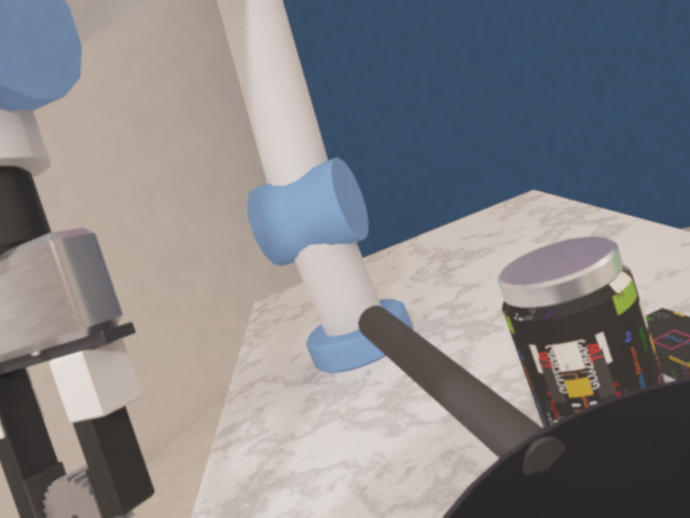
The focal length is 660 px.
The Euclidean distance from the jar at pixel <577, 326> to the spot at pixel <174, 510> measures 266 centimetres.
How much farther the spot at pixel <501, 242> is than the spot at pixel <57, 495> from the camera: 64 centimetres.
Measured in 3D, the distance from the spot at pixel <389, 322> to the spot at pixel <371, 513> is 16 centimetres.
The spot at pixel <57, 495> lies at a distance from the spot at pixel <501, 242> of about 76 centimetres.
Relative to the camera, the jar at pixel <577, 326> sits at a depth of 36 centimetres.
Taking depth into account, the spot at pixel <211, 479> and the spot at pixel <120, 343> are 33 centimetres apart.
